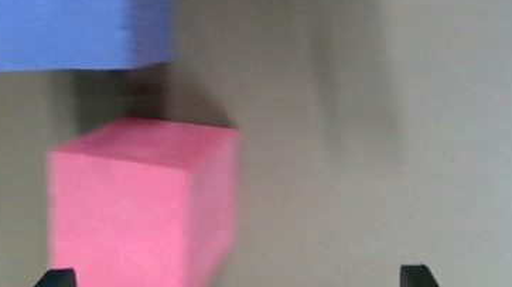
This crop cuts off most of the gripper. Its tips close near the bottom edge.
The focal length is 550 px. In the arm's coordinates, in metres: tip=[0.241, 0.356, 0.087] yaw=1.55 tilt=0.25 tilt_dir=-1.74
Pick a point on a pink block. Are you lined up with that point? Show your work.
Pink block: pixel (143, 214)
Spot straight below the gripper: (299, 187)
Gap right in the image: about -0.046 m
Gap up in the image: about 0.006 m (measured in the arm's xy plane; from this camera angle, the point appears below the landing spot)
Image right, in the arm's axes = (cos(yaw), sin(yaw)) = (cos(1.55), sin(1.55)) = (0.021, 1.000)
Image up, in the arm's axes = (-sin(yaw), cos(yaw)) = (-1.000, 0.021)
Move = gap right * image right + gap up * image up = -0.046 * (0.021, 1.000) + 0.006 * (-1.000, 0.021) = (-0.007, -0.046) m
Goal = tip + move = (0.241, 0.356) + (-0.007, -0.046) = (0.234, 0.310) m
Distance to move = sqrt((-0.007)^2 + (-0.046)^2) = 0.047 m
Lined up (within 0.02 m)? 0.047 >= 0.02, so no
